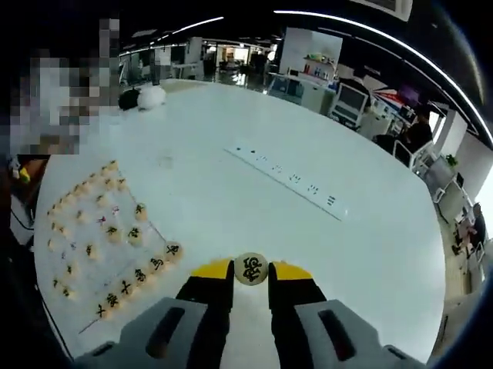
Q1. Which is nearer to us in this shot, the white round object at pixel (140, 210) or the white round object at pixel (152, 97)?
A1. the white round object at pixel (140, 210)

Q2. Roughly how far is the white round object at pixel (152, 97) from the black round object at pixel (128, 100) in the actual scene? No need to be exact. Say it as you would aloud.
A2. one hundred eighty-six millimetres

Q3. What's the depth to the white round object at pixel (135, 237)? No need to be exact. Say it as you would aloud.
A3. one hundred seventy-four millimetres

